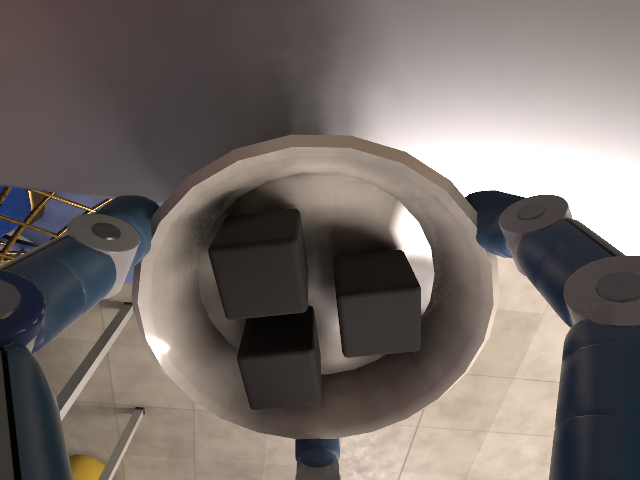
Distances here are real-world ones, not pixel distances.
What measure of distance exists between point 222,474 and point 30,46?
74.56 inches

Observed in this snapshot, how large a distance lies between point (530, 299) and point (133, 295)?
1.43m

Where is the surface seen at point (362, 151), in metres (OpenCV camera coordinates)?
(0.011, -0.023, 0.099)

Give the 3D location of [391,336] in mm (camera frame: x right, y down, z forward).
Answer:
(23, 31, 119)

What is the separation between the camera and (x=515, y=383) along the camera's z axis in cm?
146.7

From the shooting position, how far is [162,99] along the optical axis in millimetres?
190

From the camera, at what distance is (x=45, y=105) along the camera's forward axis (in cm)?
19.0

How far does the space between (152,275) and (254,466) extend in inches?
72.26

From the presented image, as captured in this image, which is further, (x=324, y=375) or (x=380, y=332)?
(x=324, y=375)

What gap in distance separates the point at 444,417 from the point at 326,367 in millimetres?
1621

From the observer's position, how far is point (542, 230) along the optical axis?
0.287 ft

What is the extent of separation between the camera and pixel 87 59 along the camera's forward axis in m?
0.18

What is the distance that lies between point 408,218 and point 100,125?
167mm

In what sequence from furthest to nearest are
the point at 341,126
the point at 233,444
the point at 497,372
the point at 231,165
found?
the point at 233,444, the point at 497,372, the point at 341,126, the point at 231,165

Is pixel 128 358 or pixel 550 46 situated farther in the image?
pixel 128 358

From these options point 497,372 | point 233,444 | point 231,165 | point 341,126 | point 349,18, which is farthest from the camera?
point 233,444

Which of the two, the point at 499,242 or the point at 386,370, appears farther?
the point at 386,370

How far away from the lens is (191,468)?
64.64 inches

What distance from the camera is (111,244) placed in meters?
0.09

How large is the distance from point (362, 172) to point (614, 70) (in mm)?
169

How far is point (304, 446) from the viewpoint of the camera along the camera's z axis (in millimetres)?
146

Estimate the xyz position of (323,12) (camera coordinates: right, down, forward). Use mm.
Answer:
(2, -107, 175)

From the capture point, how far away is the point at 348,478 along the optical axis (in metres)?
1.70
